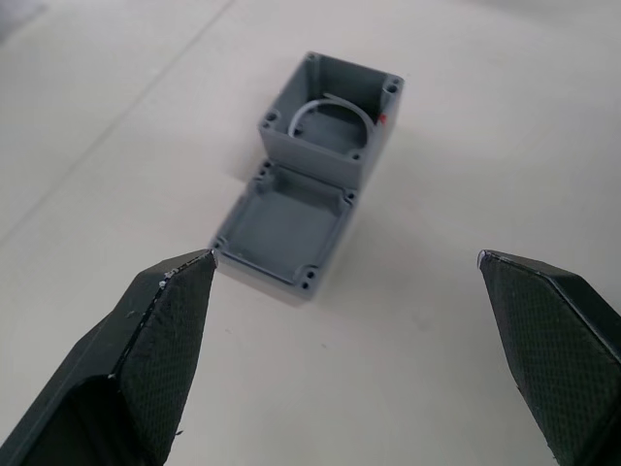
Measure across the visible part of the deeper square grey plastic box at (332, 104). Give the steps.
Real span ≈ 8.3 cm
Opposite edges: (309, 174), (347, 62)
Span in the image = √((347 - 309)² + (174 - 62)²) = 118 px
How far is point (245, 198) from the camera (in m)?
0.256
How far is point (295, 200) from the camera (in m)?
0.264
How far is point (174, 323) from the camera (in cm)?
7.2
